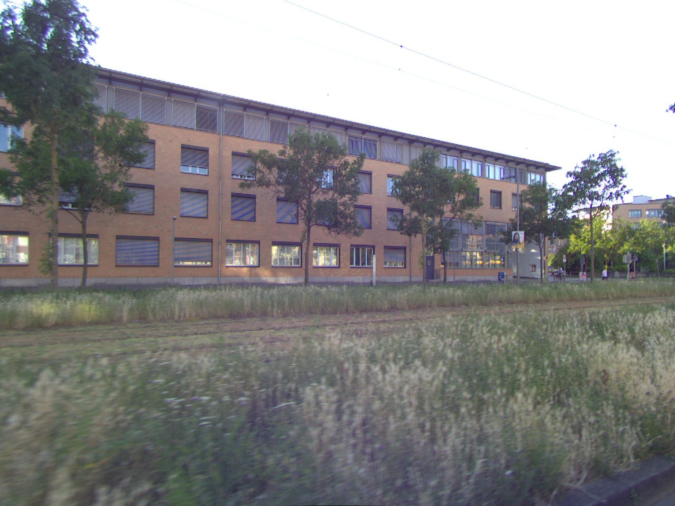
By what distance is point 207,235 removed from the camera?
31486 millimetres

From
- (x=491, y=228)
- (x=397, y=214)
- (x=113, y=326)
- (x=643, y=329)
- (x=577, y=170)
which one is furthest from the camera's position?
(x=491, y=228)

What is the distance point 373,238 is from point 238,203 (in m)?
13.0

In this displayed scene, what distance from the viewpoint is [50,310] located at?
30.6ft

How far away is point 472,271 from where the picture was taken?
45.8 m

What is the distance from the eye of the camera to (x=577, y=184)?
23.5m

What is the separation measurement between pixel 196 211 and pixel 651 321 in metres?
29.6

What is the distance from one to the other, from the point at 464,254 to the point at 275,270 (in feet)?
73.7

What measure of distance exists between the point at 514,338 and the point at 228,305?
26.1ft

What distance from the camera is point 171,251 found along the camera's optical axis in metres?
27.9

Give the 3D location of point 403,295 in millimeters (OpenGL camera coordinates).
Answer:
(2293, -1451, -14572)

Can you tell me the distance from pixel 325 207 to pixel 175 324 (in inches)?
626

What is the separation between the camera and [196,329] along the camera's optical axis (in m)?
8.94

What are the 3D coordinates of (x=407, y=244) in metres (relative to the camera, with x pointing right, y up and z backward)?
(6.97, 0.82, -41.23)

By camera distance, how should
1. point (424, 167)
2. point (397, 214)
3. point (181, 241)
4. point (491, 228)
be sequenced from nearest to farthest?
1. point (424, 167)
2. point (181, 241)
3. point (397, 214)
4. point (491, 228)

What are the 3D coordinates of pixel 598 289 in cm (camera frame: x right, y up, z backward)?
(1301, -173, -2063)

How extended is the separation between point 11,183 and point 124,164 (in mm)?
5892

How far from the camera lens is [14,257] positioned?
25986 millimetres

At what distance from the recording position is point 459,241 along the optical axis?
148 ft

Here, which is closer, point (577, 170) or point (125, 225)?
point (577, 170)

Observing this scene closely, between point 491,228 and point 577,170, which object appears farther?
point 491,228

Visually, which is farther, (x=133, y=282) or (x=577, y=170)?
(x=133, y=282)

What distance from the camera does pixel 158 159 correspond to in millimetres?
29880
